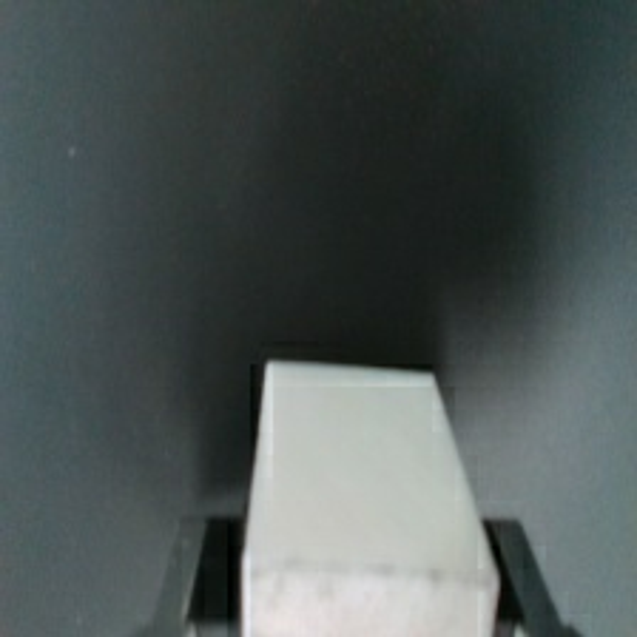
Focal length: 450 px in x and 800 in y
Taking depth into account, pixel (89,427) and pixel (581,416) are 4.1 inches apart.
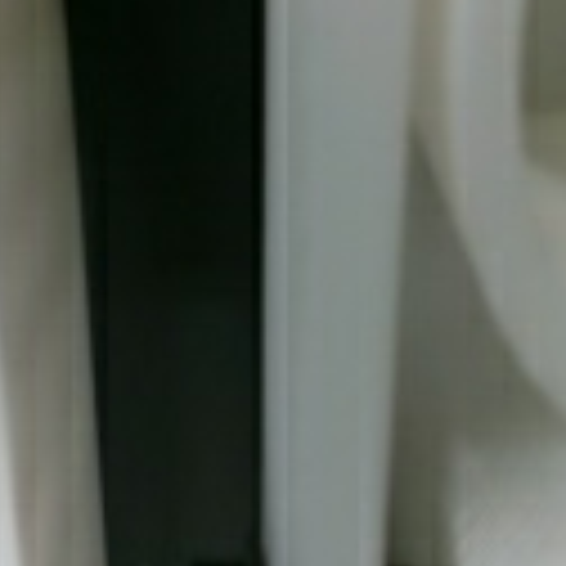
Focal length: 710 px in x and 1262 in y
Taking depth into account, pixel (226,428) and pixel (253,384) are 0.2 inches apart.
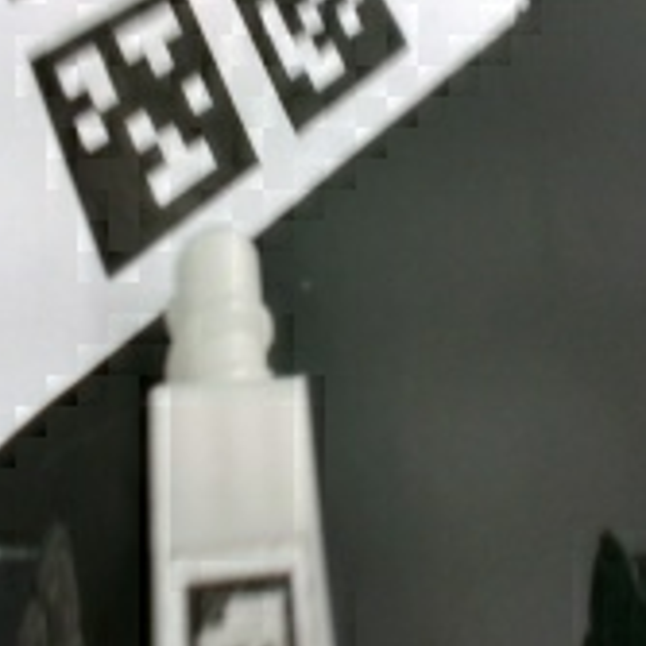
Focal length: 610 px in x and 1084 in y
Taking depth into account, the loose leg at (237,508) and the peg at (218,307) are 1.1 inches apart.
